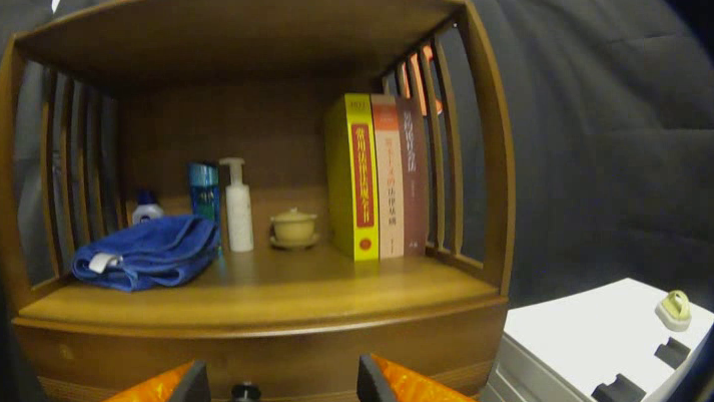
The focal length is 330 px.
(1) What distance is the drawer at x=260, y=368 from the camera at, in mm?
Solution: roughly 254 mm
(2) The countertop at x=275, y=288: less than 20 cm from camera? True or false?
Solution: false
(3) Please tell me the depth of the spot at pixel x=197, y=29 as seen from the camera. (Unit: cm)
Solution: roughly 37.8 cm
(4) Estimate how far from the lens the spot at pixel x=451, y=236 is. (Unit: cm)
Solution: roughly 44.7 cm
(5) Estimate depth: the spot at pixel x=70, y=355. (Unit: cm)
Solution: roughly 19.8 cm
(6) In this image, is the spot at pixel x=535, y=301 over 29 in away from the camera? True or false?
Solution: true
